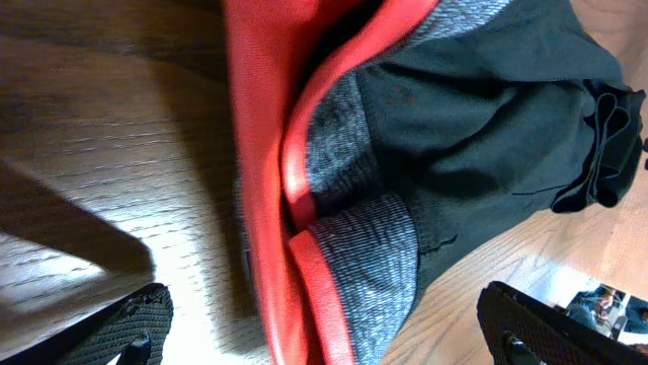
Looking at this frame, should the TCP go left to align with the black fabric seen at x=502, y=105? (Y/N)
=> N.
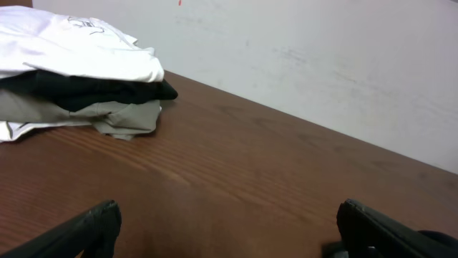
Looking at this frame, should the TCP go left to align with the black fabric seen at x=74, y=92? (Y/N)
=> Y.
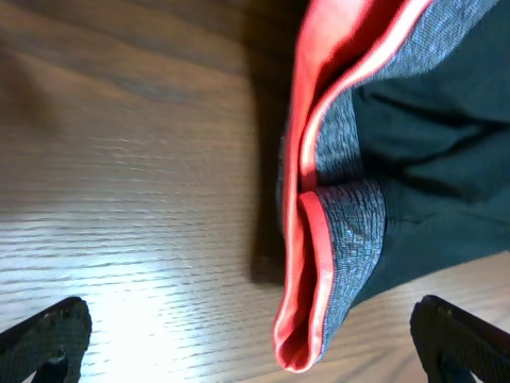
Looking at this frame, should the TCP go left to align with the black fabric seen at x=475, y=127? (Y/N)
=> N.
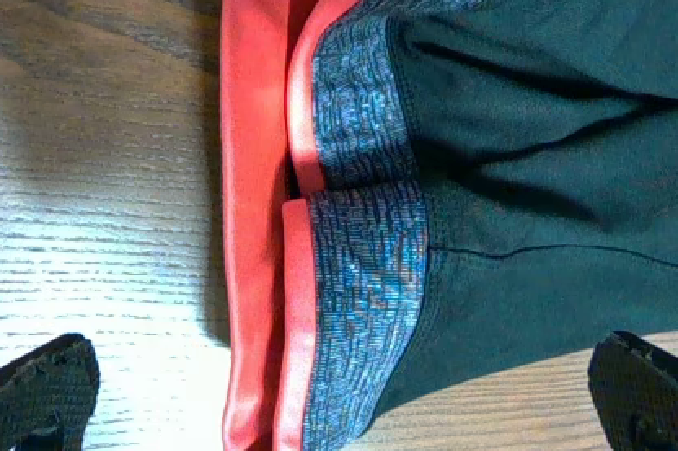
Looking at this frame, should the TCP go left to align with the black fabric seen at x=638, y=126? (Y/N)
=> N.
